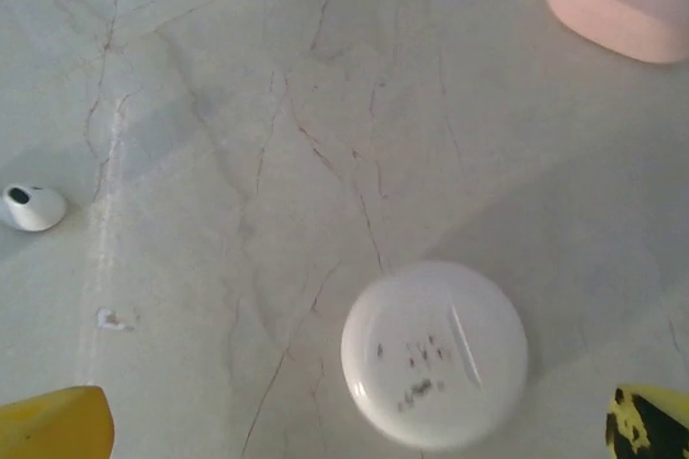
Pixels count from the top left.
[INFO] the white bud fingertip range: 0.12m
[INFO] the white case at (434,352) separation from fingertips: 0.04m
